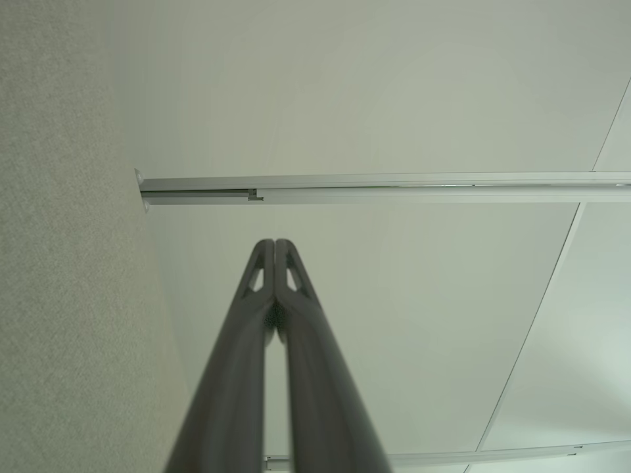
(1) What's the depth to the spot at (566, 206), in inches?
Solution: 32.0 inches.
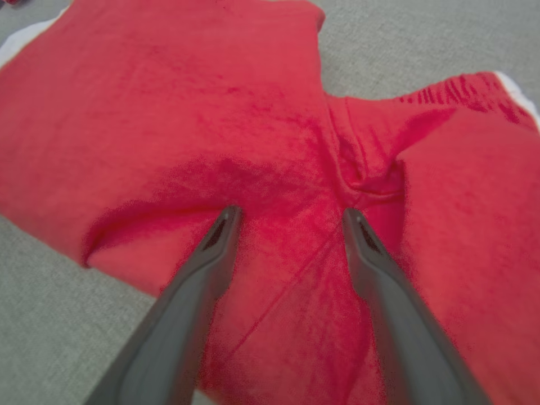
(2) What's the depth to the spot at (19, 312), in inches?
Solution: 4.6 inches.
